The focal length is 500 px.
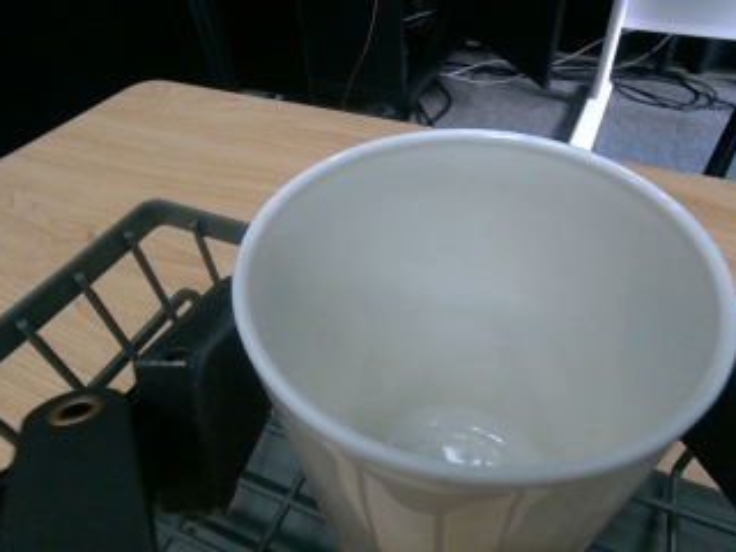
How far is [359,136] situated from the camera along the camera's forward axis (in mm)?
398

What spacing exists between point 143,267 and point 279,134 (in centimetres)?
25.9

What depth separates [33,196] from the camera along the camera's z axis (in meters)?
0.372

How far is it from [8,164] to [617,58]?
199.5 cm

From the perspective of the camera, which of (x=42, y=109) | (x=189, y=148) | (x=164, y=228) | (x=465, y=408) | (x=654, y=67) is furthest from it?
(x=654, y=67)

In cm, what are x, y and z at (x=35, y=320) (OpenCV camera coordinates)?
(-9.2, 1.2, 14.6)

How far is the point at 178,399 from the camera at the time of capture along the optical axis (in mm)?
69

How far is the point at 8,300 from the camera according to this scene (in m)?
0.297

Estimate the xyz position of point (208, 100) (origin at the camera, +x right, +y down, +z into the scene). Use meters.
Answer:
(-0.143, -0.159, 0.464)

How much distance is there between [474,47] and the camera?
2015mm

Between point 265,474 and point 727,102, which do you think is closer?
point 265,474

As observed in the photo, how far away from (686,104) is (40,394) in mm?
1956

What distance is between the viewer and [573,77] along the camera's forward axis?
178.2cm

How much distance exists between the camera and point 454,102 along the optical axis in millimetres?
1710

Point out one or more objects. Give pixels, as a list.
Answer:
- white paper cup [486,334]

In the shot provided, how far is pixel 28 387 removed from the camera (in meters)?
0.251

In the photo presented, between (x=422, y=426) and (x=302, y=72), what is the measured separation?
57.12 inches

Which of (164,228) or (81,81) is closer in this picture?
(164,228)
